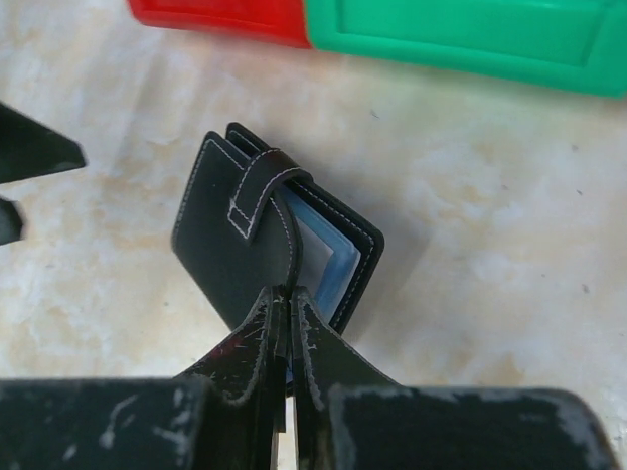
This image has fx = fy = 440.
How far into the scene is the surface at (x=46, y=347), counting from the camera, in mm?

276 mm

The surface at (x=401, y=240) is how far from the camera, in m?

0.192 m

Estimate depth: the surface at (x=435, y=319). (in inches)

7.2 in

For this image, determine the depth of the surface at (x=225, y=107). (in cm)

24.4 cm

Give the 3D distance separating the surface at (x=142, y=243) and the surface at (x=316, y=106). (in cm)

12.9 cm

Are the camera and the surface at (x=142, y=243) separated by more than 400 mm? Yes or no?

no

